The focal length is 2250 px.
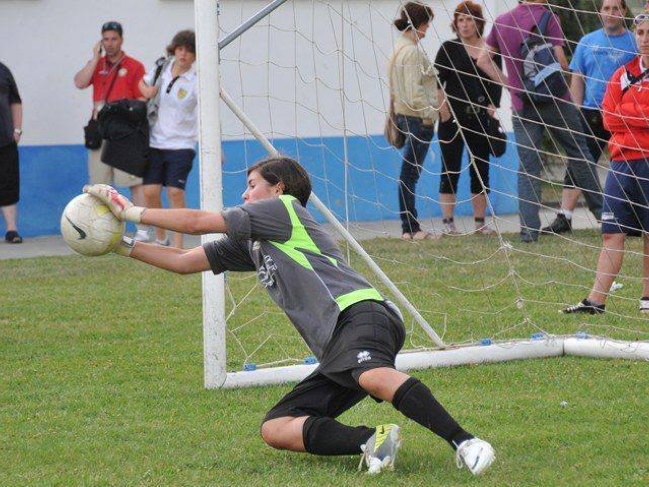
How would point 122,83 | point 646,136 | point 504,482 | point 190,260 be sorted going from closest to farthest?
1. point 504,482
2. point 190,260
3. point 646,136
4. point 122,83

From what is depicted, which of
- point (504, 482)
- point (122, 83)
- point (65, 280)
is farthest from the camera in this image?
point (122, 83)

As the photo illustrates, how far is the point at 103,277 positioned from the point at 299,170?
9.09 m

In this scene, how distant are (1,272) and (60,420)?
29.2 feet

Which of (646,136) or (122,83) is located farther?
(122,83)

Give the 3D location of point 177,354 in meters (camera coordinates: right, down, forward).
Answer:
(-0.86, 0.65, 13.13)

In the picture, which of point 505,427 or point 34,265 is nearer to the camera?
point 505,427

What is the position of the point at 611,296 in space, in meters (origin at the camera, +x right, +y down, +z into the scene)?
(2.00, 0.37, 15.66)

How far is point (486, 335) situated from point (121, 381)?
2761 millimetres

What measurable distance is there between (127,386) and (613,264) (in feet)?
13.4

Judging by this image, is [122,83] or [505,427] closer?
[505,427]

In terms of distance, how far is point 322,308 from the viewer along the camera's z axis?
907cm

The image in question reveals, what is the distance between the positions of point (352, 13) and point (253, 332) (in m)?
11.8

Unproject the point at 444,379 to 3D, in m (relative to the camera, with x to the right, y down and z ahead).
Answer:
(0.63, 0.71, 11.77)

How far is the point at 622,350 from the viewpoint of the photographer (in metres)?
12.5

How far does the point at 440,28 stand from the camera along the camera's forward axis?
25859 millimetres

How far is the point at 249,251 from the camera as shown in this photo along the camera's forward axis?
382 inches

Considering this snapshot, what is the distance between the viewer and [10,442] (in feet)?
31.6

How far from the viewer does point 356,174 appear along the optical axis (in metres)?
25.9

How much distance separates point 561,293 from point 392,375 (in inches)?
304

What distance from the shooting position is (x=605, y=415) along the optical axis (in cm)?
1017

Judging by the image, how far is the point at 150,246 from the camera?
32.0 feet

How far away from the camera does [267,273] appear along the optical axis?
9.33 meters
